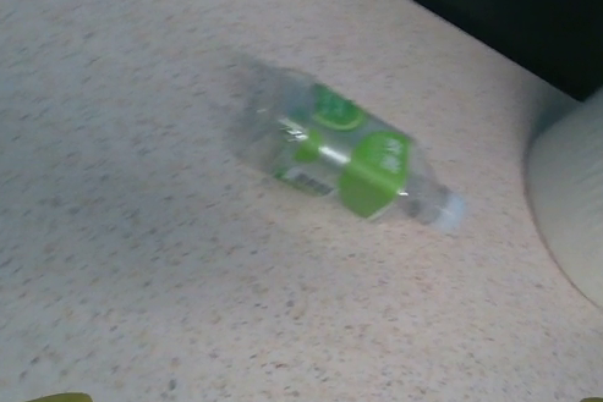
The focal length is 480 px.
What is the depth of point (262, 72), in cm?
35.0
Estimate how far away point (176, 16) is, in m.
0.328
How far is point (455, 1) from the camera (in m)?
0.505
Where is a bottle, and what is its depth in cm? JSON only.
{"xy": [297, 131], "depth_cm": 27.5}
